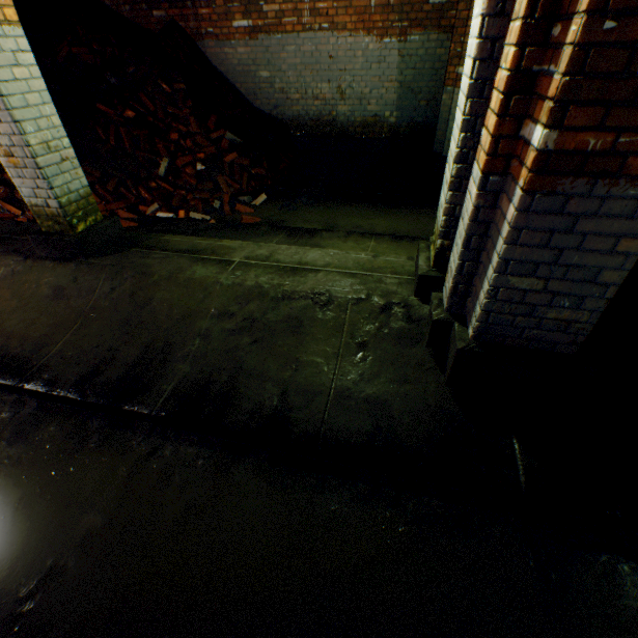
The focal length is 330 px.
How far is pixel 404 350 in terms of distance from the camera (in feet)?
8.73

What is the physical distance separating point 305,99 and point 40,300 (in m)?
5.84

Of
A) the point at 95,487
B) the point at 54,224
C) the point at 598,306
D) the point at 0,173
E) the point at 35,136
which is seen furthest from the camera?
the point at 0,173

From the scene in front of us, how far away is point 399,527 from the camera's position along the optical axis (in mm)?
1927

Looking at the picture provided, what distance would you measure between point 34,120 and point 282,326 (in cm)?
286

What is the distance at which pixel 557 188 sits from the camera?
1604mm

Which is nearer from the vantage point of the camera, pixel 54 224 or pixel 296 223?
pixel 54 224

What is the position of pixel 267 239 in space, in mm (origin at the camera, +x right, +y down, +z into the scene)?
(-701, -1079, 4507)

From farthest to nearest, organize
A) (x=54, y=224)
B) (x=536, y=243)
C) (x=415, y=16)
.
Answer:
(x=415, y=16)
(x=54, y=224)
(x=536, y=243)

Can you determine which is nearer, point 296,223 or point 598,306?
point 598,306

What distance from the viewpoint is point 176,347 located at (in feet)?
9.53

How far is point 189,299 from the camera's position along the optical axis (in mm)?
3144

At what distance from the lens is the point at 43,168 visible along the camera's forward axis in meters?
3.12

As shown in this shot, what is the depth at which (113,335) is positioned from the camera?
304 cm

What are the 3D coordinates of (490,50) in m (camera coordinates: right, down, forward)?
(0.96, -1.50, 1.86)

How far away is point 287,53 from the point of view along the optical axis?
6205mm

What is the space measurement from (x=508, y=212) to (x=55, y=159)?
393 cm

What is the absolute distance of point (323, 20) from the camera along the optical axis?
18.9ft

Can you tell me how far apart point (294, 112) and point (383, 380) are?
6.40 m

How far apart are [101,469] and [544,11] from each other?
3.51m

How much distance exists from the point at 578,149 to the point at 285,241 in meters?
3.37

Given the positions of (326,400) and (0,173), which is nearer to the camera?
(326,400)

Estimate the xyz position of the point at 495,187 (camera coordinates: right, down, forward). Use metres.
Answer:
(1.03, -0.77, 1.92)
